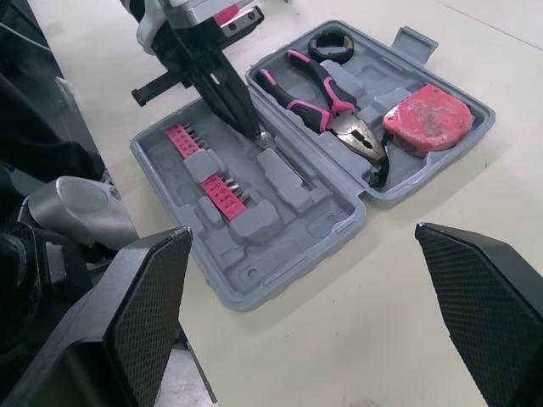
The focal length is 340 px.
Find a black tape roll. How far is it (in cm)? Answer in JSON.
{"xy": [330, 43], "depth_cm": 34.6}
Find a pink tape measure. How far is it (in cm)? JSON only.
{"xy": [433, 114], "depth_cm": 26.2}
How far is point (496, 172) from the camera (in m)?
0.26
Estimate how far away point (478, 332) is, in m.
0.07
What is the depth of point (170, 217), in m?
0.27
